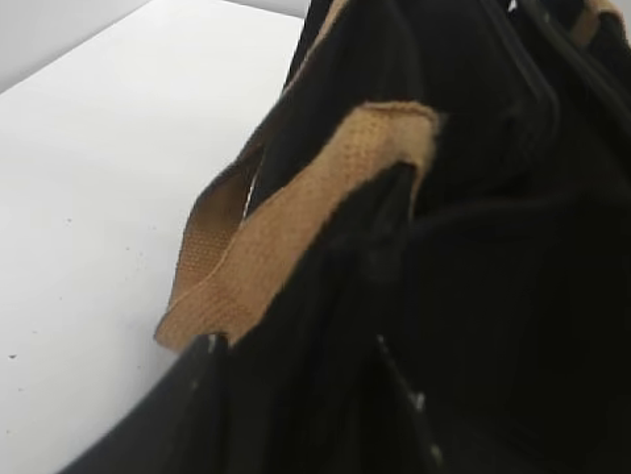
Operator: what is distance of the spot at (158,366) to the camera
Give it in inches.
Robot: 12.2 in
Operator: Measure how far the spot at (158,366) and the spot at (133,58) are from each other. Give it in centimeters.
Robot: 34.6 cm
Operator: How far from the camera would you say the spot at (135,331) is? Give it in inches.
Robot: 12.7 in
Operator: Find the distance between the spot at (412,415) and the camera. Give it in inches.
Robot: 3.5 in
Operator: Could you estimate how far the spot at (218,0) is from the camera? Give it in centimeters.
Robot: 72.8 cm
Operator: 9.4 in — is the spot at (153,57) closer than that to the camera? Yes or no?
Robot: no
